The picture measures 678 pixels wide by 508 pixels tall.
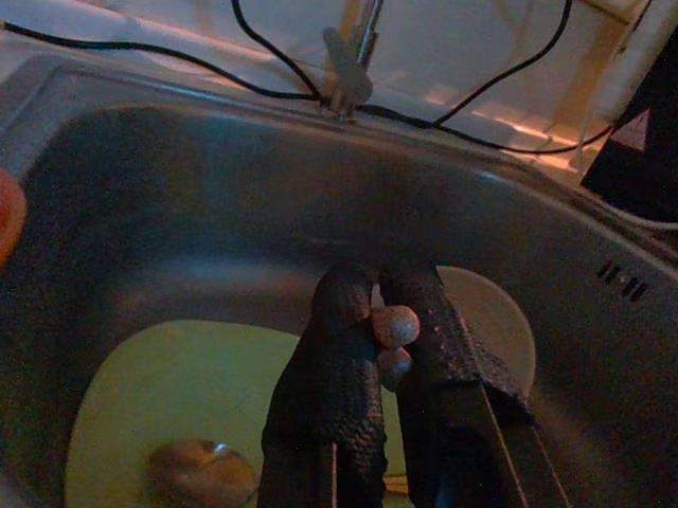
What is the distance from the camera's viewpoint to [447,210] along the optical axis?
0.450 m

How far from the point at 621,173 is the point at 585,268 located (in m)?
0.139

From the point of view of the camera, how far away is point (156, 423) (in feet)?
0.882

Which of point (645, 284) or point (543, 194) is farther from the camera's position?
point (543, 194)

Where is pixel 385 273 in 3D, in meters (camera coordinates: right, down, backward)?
(0.009, 0.004, -0.090)

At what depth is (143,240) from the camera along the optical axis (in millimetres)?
335

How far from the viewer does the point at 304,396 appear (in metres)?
0.063

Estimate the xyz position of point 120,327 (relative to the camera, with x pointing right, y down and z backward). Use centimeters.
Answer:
(-16.6, 5.6, -31.7)

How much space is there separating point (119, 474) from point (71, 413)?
0.156 feet

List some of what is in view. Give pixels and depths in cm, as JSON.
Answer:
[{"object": "brown spoon", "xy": [202, 472], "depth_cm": 25.3}, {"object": "white plate", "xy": [489, 313], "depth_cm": 33.6}]

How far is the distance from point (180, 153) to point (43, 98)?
0.090 meters

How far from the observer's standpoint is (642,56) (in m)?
0.460

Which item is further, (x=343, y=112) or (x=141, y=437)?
(x=343, y=112)

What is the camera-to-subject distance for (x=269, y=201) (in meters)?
0.380

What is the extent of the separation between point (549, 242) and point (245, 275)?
309 millimetres

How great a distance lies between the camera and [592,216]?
0.427 meters

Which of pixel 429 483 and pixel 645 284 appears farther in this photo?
pixel 645 284

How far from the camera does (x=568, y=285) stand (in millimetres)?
429
